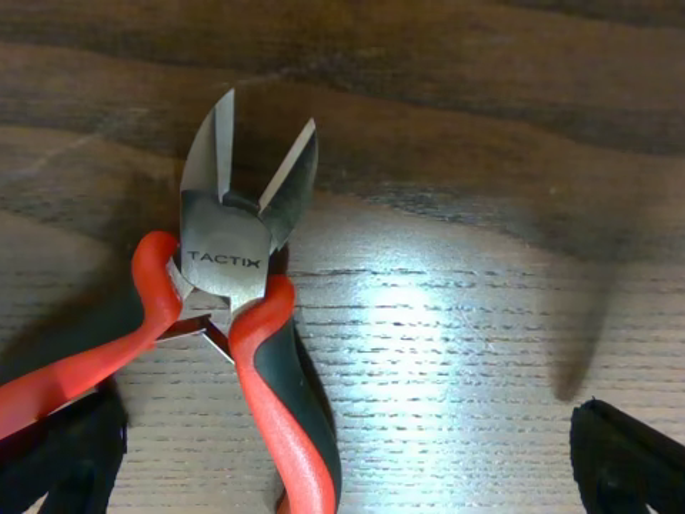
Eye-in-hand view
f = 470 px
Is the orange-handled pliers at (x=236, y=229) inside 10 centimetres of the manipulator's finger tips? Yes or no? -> Yes
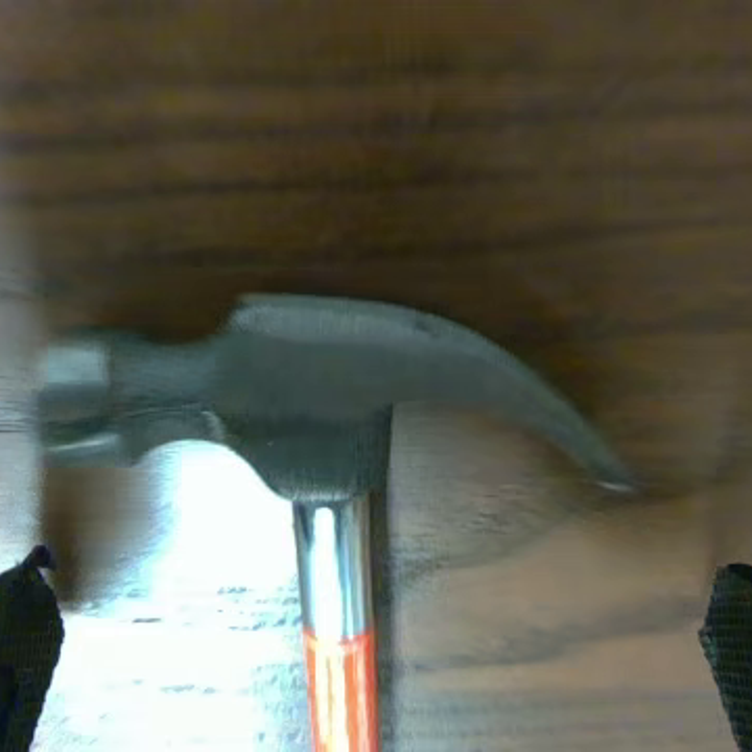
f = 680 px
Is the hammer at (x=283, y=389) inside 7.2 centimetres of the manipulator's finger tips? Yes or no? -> Yes
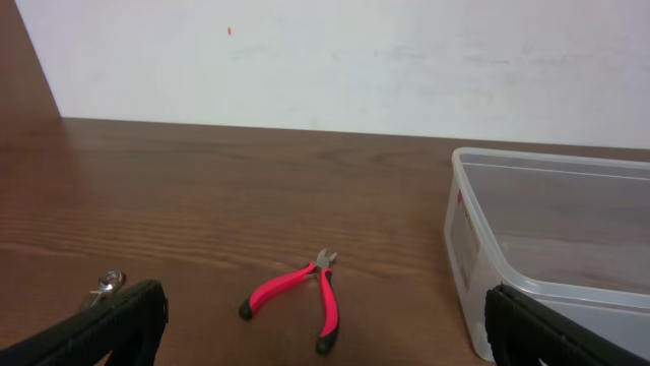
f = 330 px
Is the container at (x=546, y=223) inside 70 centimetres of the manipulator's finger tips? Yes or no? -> Yes
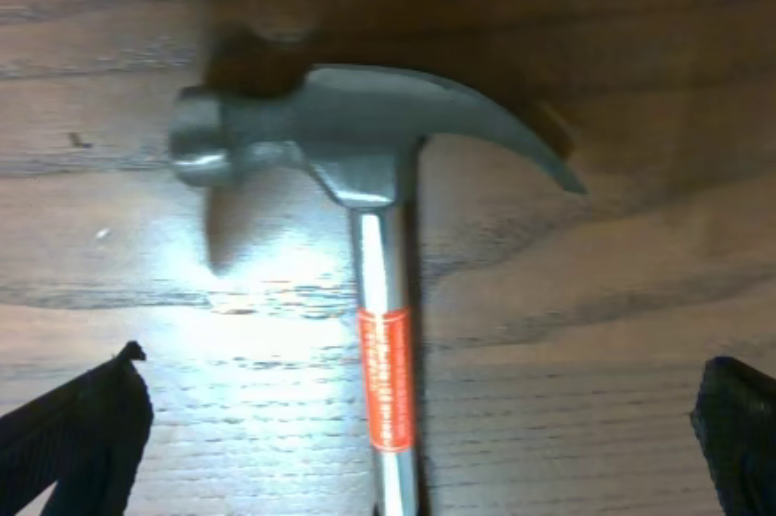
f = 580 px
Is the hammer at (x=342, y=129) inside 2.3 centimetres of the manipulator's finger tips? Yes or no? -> No
